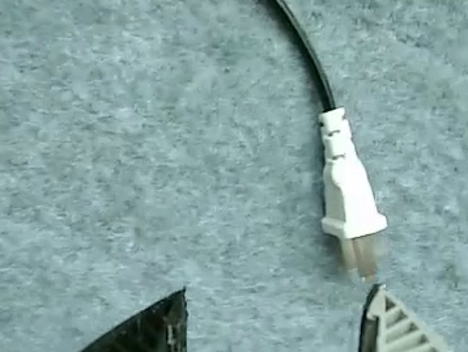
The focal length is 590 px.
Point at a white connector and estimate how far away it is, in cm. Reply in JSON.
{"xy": [353, 219], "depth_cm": 17.8}
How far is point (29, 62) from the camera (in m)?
0.186
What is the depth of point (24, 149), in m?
0.195
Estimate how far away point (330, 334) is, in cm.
21.2
